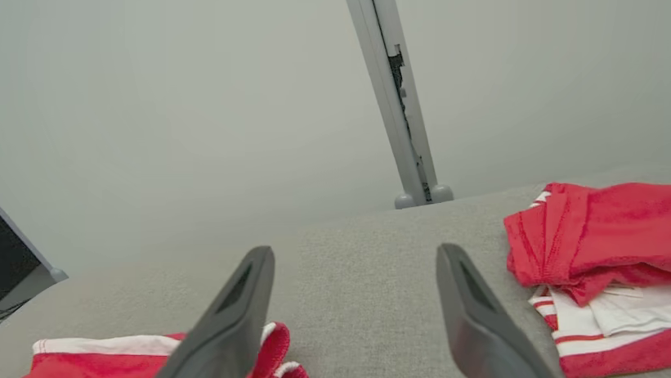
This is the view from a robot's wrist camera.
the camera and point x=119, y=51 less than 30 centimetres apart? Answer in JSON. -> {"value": false}
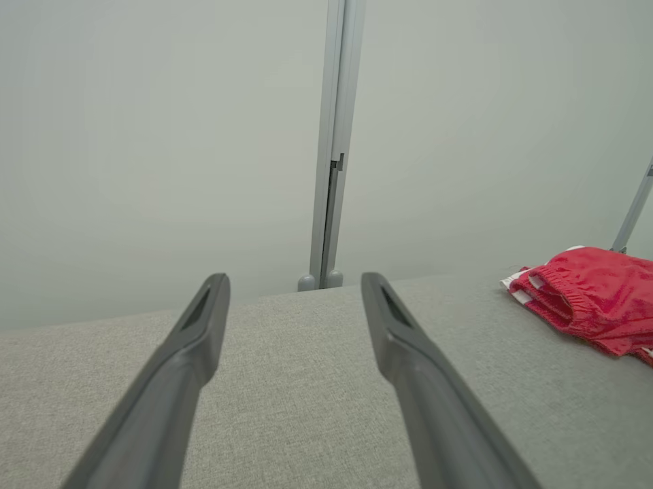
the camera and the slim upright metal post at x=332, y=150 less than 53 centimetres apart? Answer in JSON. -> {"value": false}
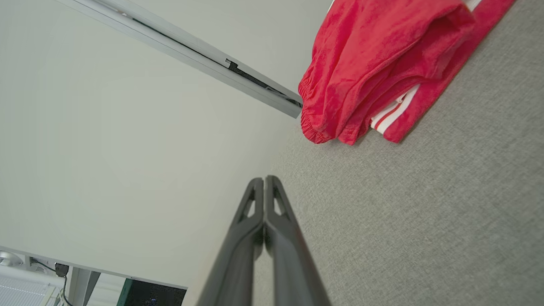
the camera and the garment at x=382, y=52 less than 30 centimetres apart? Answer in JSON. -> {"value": true}
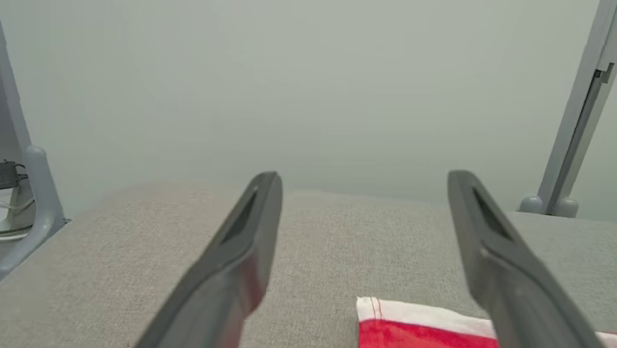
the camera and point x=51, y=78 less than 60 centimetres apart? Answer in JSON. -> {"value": false}
